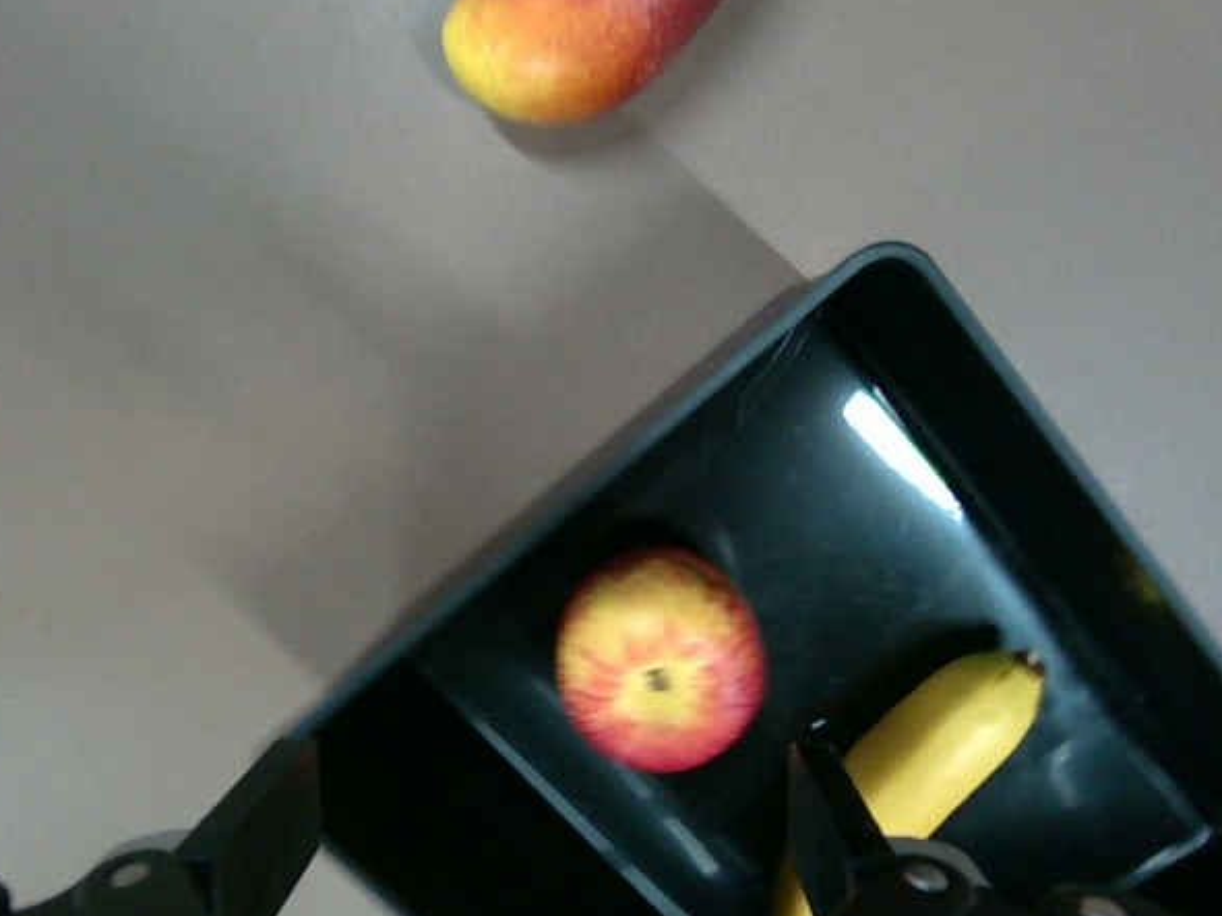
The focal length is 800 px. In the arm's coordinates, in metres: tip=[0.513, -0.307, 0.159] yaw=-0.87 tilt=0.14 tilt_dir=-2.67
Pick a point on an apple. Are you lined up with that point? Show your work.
Apple: pixel (660, 642)
Going straight down, the gripper lands at: (582, 600)
Error right in the picture ≈ 0.025 m
Error up in the picture ≈ -0.009 m
Picture right, in the arm's axes = (cos(yaw), sin(yaw)) = (cos(-0.87), sin(-0.87)) = (0.645, -0.764)
Picture up, in the arm's axes = (-sin(yaw), cos(yaw)) = (0.764, 0.645)
Move = error right × picture right + error up × picture up = 0.025 × (0.645, -0.764) + (-0.009) × (0.764, 0.645) = (0.009, -0.025) m
Target = tip + move = (0.513, -0.307) + (0.009, -0.025) = (0.522, -0.332) m
Distance to move = √(0.009² + (-0.025)²) = 0.027 m
Lined up (within 0.02 m)? 0.027 ≥ 0.02, so no
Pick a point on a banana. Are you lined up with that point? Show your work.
Banana: pixel (943, 739)
Going straight down, the gripper lands at: (582, 600)
Error right in the picture ≈ 0.131 m
Error up in the picture ≈ -0.065 m
Picture right, in the arm's axes = (cos(yaw), sin(yaw)) = (cos(-0.87), sin(-0.87)) = (0.645, -0.764)
Picture up, in the arm's axes = (-sin(yaw), cos(yaw)) = (0.764, 0.645)
Move = error right × picture right + error up × picture up = 0.131 × (0.645, -0.764) + (-0.065) × (0.764, 0.645) = (0.035, -0.142) m
Target = tip + move = (0.513, -0.307) + (0.035, -0.142) = (0.548, -0.449) m
Distance to move = √(0.035² + (-0.142)²) = 0.146 m
Lined up (within 0.02 m)? 0.146 ≥ 0.02, so no
